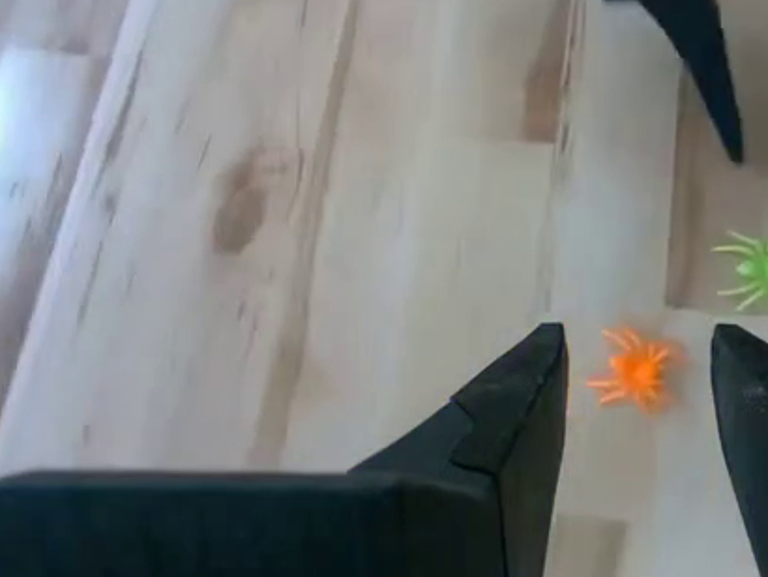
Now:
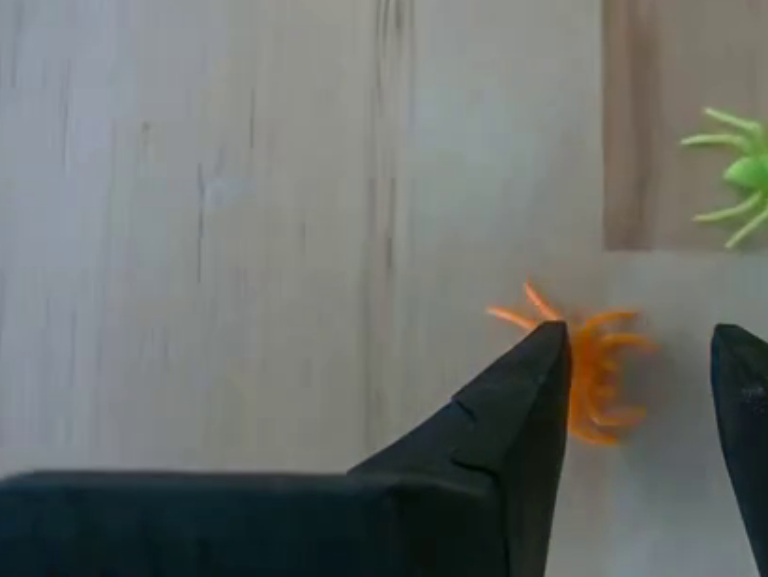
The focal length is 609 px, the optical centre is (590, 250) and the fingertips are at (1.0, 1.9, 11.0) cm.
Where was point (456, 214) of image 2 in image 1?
[585, 281]
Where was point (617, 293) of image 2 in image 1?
[668, 330]
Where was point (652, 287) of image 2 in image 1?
[690, 329]
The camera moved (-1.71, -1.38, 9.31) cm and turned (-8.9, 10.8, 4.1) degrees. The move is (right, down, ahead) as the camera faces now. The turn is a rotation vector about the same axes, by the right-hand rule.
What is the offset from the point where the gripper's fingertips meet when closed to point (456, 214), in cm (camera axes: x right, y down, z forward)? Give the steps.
Match in image 1: (585, 281)
Lens distortion: small
With the camera's turn undone = (585, 281) rotated by (8.9, -10.8, -4.1) degrees = (467, 190)
Disparity in y = 190 - 214 = -24 px
Pixels from centre = 190 - 250 = -60 px
Depth = (focal length × move down - pixels from centre × move ahead) / disparity = (609 × (-1.38) - (-60) × 9.31) / (-24) = (-840.42 - (-558.6)) / (-24) = -281.82 / (-24) = 11.7 cm
Right of the camera = (x - centre x) × depth / focal length = (456 - 590) × 11.7 / 609 = -2.6 cm
Down from the camera = (y - centre y) × depth / focal length = (214 - 250) × 11.7 / 609 = -0.7 cm
From the fingertips = (right, down, depth) - fingertips = (-2.6, -0.7, 11.7) - (1.0, 1.9, 11.0) = (-3.6, -2.6, 0.7) cm
Between the fingers? no
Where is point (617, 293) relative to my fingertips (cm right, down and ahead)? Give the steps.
Match in image 1: (668, 330)
Lens distortion: small
With the camera's turn undone = (668, 330) rotated by (8.9, -10.8, -4.1) degrees = (555, 233)
Disparity in x = 555 - 617 = -62 px
Pixels from centre = 555 - 590 = -35 px
Depth = (focal length × move right - pixels from centre × move ahead) / disparity = (609 × (-1.71) - (-35) × 9.31) / (-62) = (-1041.39 - (-325.85)) / (-62) = -715.54 / (-62) = 11.5 cm
Right of the camera = (x - centre x) × depth / focal length = (617 - 590) × 11.5 / 609 = 0.5 cm
Down from the camera = (y - centre y) × depth / focal length = (293 - 250) × 11.5 / 609 = 0.8 cm
From the fingertips = (right, down, depth) - fingertips = (0.5, 0.8, 11.5) - (1.0, 1.9, 11.0) = (-0.5, -1.1, 0.5) cm
Between the fingers? maybe
